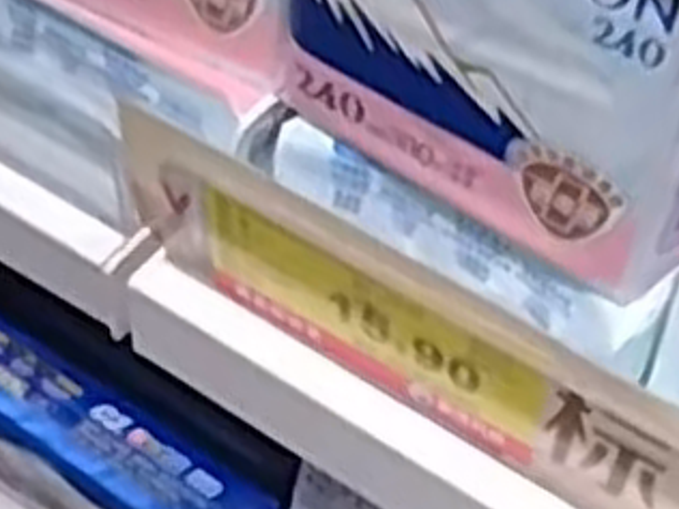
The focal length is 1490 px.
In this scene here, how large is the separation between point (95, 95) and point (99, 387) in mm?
195

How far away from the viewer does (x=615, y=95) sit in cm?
26.2

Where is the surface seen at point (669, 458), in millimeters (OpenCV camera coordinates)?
(67, 42, 305)

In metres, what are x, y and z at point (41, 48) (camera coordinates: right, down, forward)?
(-0.074, -0.051, 0.372)

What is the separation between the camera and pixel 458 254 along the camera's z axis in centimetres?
32.6

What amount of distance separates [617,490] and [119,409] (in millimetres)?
256

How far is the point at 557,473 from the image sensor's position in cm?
33.2

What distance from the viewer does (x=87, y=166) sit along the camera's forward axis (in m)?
0.386

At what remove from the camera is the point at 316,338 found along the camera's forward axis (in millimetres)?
356

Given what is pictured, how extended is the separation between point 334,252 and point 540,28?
8.2cm

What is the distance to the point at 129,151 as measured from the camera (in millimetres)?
356

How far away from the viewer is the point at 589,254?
0.295m

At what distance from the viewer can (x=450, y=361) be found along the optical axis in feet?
1.085

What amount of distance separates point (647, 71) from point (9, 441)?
1.145 ft

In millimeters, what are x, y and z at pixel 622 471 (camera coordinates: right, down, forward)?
(60, 46, 319)

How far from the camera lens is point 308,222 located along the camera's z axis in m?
0.329
